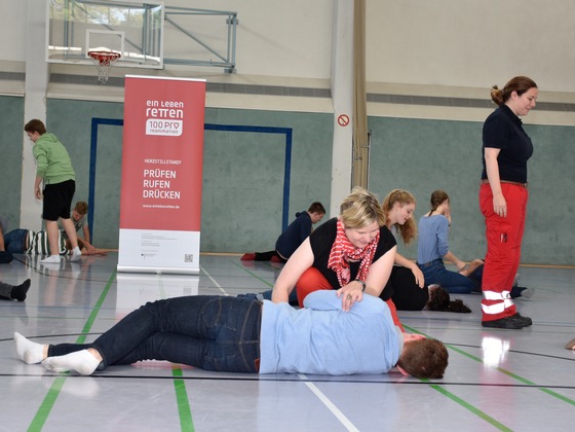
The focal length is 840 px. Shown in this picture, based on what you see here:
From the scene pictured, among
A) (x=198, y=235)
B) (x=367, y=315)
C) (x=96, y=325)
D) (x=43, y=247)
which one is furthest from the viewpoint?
(x=43, y=247)

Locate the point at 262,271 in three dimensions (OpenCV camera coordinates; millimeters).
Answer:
(-309, 675, 10274)

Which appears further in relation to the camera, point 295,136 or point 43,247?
point 295,136

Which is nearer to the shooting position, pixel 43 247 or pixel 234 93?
pixel 43 247

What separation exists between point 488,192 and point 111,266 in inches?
211

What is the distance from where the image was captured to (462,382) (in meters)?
3.75

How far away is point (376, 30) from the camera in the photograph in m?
14.6

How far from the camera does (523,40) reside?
1487 cm

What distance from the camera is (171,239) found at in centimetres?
897

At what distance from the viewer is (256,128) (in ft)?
46.5

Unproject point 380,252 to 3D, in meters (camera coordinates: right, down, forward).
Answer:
(0.46, 0.18, 4.13)

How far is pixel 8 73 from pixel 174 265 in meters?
6.33

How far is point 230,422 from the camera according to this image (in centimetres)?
282

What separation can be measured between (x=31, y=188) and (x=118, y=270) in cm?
530

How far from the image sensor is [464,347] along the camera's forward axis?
15.9 ft

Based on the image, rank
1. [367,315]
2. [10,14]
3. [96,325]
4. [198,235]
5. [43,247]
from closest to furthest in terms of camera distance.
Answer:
[367,315] < [96,325] < [198,235] < [43,247] < [10,14]

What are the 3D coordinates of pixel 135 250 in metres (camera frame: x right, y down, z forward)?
(-1.63, 0.37, 8.93)

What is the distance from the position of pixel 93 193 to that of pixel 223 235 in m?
2.25

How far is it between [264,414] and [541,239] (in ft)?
41.6

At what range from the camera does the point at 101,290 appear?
698 centimetres

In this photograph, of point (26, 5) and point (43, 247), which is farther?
point (26, 5)

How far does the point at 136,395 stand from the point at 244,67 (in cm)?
1159

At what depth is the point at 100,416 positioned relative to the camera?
9.26 ft
